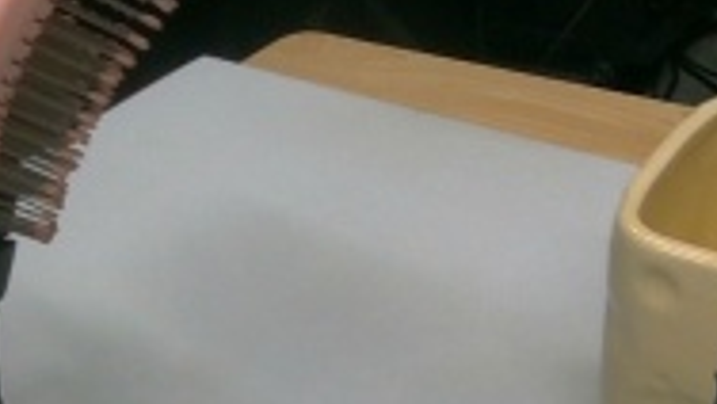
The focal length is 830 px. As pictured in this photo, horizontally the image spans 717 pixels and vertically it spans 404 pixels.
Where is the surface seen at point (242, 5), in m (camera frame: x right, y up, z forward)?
(-0.210, 0.345, 1.493)

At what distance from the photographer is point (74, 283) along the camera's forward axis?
40.7 centimetres

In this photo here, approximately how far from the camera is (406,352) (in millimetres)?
338

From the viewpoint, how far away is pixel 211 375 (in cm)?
34.1

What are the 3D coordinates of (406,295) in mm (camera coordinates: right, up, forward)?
(20, -41, 366)

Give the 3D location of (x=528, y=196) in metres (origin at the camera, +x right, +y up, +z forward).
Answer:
(0.081, 0.002, 0.417)

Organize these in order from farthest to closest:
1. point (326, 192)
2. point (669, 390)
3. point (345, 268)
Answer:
point (326, 192)
point (345, 268)
point (669, 390)

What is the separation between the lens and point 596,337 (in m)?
0.33

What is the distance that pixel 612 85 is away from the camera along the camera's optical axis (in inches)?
66.39

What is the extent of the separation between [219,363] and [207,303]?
0.04 m

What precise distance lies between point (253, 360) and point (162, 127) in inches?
9.32

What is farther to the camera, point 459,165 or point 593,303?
point 459,165

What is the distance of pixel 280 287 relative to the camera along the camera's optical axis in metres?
0.38

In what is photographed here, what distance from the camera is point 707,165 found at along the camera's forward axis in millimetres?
258

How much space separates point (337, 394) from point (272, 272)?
0.289ft

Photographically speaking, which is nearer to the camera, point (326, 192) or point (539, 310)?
point (539, 310)

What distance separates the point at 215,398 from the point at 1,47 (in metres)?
0.21

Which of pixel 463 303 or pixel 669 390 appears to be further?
pixel 463 303

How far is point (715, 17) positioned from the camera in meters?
1.91

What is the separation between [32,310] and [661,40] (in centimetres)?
158.1

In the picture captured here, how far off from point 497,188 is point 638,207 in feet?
0.69

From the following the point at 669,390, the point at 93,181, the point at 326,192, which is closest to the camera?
the point at 669,390

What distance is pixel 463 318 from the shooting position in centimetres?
35.1
